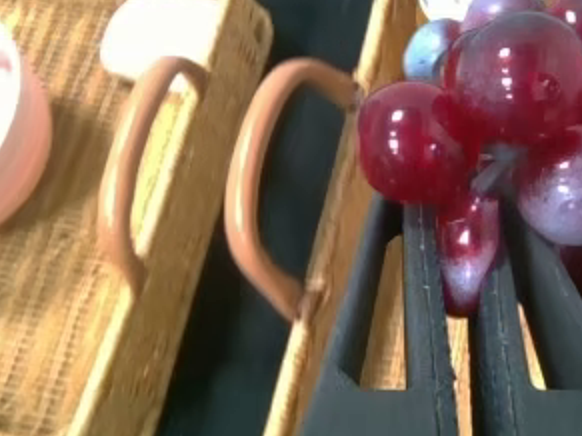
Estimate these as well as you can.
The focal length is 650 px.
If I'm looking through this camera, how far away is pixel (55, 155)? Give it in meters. about 0.451 m
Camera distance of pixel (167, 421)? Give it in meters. about 0.374 m
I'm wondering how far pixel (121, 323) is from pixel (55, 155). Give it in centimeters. about 17.2 cm
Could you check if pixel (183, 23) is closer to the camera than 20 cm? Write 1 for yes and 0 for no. 0
